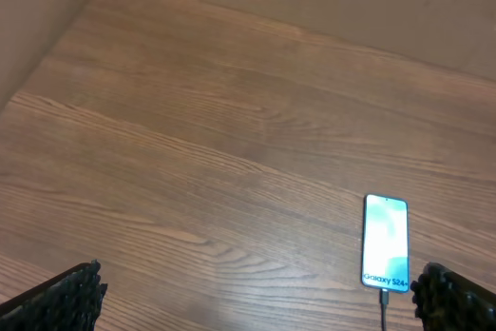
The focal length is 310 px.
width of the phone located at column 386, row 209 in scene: 7.8cm
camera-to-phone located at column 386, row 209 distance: 54.6cm
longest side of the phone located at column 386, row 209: 15.8cm
